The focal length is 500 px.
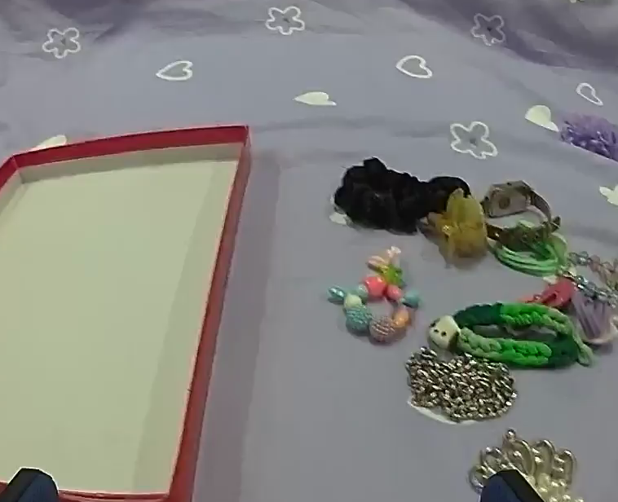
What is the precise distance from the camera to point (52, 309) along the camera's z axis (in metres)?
0.269

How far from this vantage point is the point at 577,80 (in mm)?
558

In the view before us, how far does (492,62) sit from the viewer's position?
535mm

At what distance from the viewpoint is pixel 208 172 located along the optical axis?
0.375m

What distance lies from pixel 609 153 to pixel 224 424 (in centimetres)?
42.1

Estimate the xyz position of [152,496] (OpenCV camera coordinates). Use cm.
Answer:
(-5.5, 8.6, 15.6)

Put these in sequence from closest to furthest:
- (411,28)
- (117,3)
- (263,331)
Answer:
1. (263,331)
2. (117,3)
3. (411,28)

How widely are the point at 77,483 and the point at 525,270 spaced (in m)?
0.285

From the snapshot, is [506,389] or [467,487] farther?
[506,389]

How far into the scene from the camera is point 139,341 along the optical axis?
249 mm

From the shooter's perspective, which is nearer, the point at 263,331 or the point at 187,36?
the point at 263,331

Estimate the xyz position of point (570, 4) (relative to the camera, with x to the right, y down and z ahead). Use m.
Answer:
(0.335, -0.328, 0.529)

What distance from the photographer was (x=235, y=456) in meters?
0.197

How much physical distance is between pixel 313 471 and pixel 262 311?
0.320ft

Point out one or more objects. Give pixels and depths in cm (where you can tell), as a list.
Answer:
- pearl necklace (525, 462)
- empty red box lid (211, 316): 23.8 cm

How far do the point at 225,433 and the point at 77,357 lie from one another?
96 mm

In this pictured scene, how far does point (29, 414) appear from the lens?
0.697 feet

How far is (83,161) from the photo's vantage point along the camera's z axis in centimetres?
38.4
